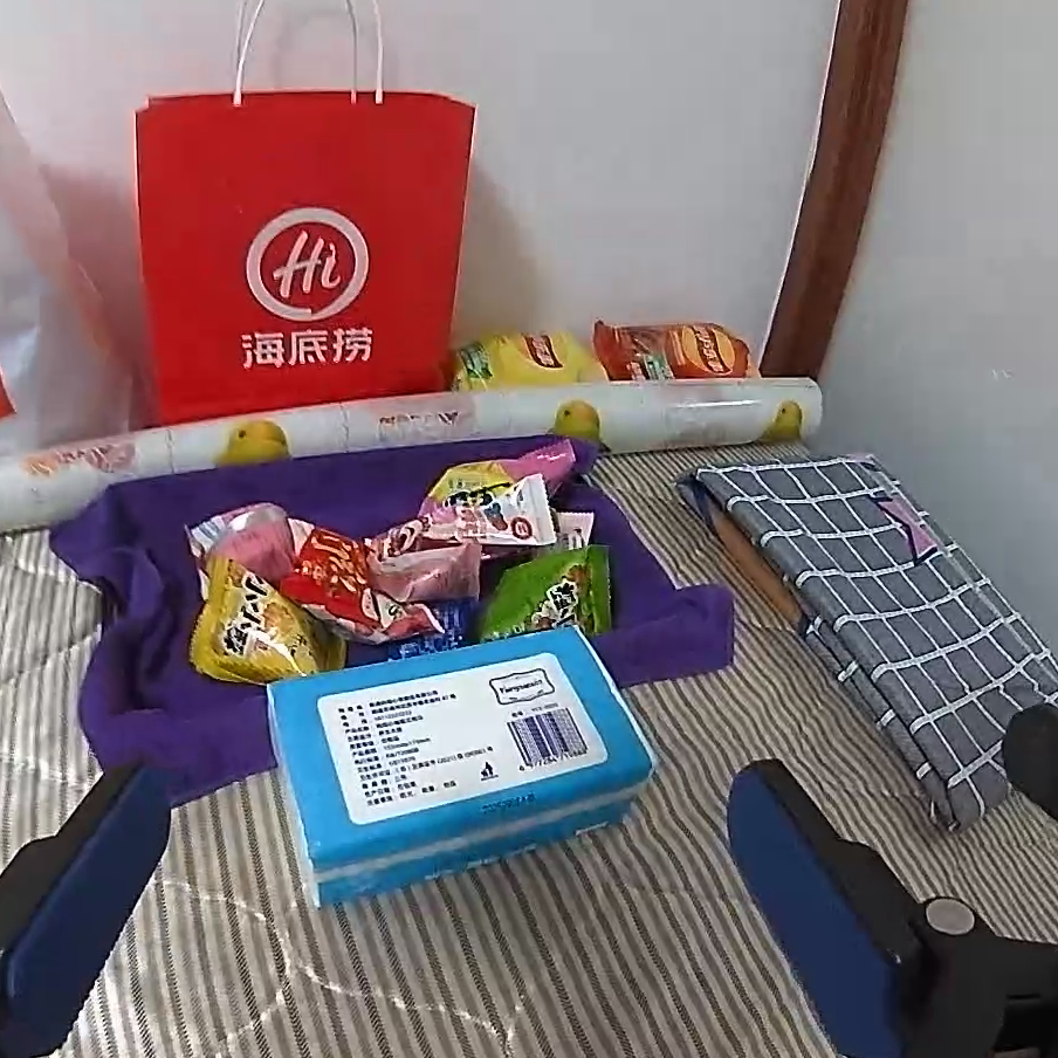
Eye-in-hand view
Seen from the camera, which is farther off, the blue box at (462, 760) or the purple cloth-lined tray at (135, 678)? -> The purple cloth-lined tray
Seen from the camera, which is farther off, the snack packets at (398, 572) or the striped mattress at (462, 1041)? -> The snack packets
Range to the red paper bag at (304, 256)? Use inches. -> About 17.9 inches
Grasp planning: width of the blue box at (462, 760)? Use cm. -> About 9.7 centimetres
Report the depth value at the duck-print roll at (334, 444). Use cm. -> About 49.4 centimetres
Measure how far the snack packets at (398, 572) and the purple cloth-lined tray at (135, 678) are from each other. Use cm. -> About 15.8 centimetres
